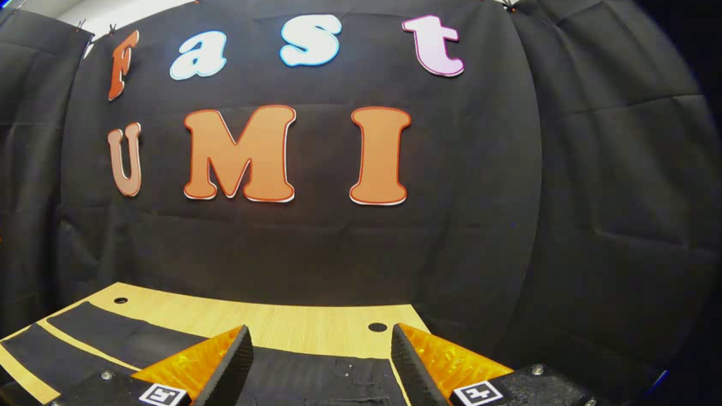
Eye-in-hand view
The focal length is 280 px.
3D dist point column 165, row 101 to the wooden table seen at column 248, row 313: 81.8cm
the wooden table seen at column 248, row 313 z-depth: 71.7cm
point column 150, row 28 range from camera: 59.8cm
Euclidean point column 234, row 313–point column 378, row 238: 50.8cm
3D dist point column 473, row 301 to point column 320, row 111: 87.0cm
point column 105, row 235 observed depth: 64.1cm
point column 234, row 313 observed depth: 70.2cm
